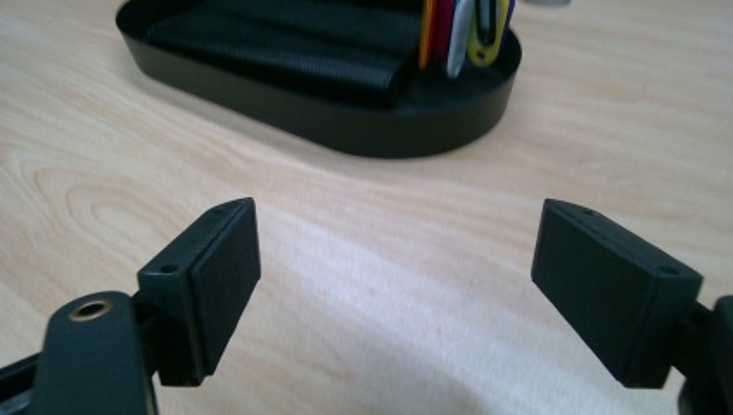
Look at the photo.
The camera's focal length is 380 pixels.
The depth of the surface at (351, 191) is 187 millimeters.
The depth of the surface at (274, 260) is 160 millimeters.
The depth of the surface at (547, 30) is 305 millimeters.
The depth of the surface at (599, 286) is 76 millimeters.
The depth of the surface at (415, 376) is 128 millimeters.
